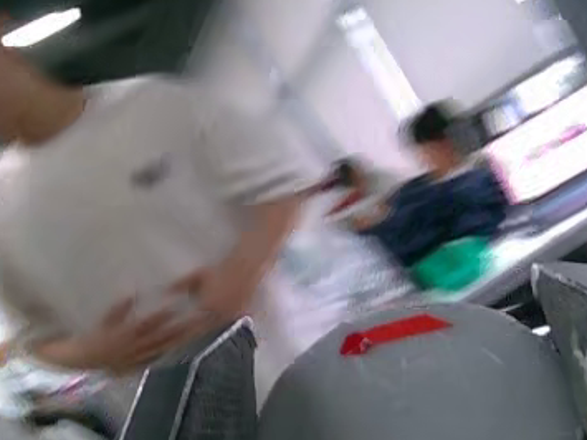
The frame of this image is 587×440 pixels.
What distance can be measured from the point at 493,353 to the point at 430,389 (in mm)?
11

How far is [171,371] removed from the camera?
0.08 m

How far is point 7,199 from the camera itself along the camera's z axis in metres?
1.05

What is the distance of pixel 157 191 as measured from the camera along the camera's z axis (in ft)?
3.44

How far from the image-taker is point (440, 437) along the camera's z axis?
0.267ft

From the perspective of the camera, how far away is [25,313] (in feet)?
3.58

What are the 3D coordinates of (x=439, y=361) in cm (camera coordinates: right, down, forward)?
(2.1, 2.1, 9.2)

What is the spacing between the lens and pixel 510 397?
0.274 ft

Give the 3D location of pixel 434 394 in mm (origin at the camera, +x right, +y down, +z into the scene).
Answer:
(19, 24, 88)

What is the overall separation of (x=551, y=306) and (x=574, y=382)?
0.050 feet

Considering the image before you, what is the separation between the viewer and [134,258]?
1.04m

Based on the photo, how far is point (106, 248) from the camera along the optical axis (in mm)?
1033

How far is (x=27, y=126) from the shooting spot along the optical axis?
1.05 meters

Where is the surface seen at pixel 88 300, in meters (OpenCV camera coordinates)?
(-0.319, 0.127, 1.039)

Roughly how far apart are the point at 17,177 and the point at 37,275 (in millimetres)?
154
